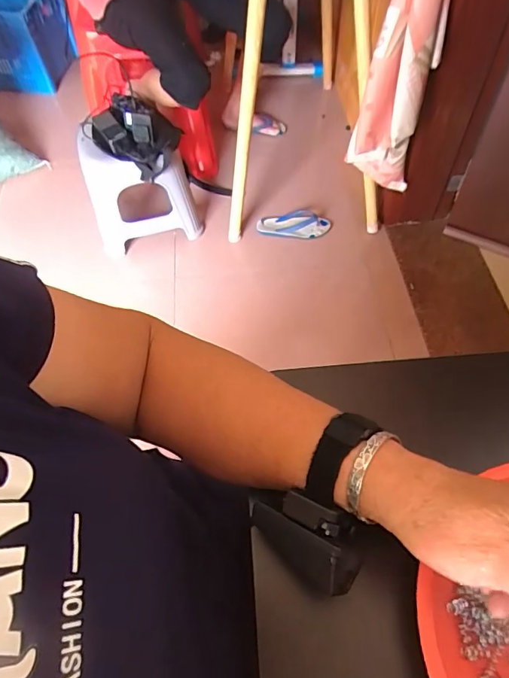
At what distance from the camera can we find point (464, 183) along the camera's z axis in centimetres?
139.2

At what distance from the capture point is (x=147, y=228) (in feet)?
4.670

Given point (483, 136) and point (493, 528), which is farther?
point (483, 136)

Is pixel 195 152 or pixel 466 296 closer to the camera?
pixel 466 296

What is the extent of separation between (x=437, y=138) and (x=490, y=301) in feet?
1.642

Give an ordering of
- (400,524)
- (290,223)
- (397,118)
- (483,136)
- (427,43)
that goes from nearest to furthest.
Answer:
(400,524)
(427,43)
(397,118)
(483,136)
(290,223)

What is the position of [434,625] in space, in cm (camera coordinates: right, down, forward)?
(11.0, 17.4, 26.7)

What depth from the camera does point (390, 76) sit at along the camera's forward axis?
1.080 m

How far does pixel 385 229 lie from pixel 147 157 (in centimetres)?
79.7

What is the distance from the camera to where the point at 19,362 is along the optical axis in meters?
0.228

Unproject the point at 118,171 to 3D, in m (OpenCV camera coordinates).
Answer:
(-0.367, -0.456, 1.272)

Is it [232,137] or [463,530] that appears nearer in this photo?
[463,530]

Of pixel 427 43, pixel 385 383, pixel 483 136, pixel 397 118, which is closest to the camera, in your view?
pixel 385 383

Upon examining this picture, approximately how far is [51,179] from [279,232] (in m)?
0.856

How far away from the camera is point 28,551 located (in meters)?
0.187

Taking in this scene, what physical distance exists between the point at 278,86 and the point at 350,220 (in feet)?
2.912

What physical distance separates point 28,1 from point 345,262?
153.5cm

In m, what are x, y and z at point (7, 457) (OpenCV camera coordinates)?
(-0.100, 0.049, 0.194)

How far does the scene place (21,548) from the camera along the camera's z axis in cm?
18.5

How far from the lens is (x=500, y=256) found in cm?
141.4

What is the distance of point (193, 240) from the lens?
153.2 cm

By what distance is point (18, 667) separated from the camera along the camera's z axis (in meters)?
0.166

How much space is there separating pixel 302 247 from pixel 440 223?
47.7 centimetres
